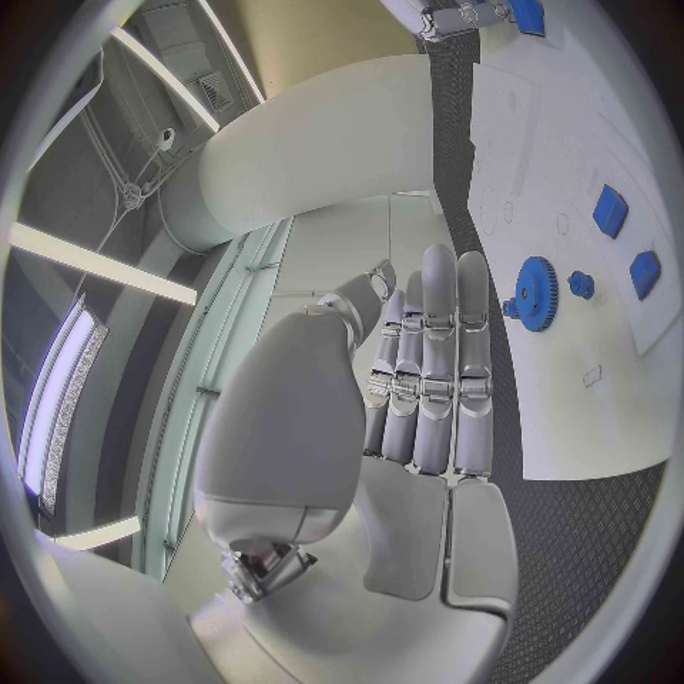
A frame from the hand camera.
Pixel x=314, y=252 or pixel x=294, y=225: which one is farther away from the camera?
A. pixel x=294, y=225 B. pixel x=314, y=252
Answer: A. pixel x=294, y=225
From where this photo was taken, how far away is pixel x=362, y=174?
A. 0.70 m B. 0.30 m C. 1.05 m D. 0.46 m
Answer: C. 1.05 m
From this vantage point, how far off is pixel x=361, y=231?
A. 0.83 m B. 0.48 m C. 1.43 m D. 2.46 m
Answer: C. 1.43 m
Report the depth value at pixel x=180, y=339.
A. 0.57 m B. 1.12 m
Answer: B. 1.12 m
